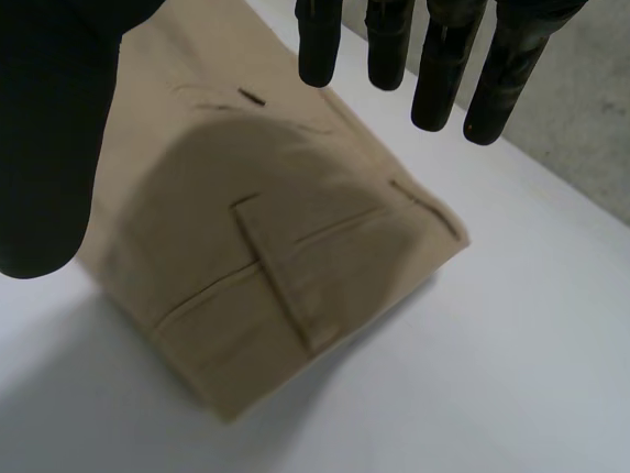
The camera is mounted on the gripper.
farther from camera (the spot at pixel (14, 420) vs the spot at pixel (608, 359)): The spot at pixel (608, 359)
farther from camera (the spot at pixel (509, 157) vs the spot at pixel (402, 448)): The spot at pixel (509, 157)
farther from camera (the spot at pixel (493, 371) vs the spot at pixel (621, 210)): The spot at pixel (621, 210)
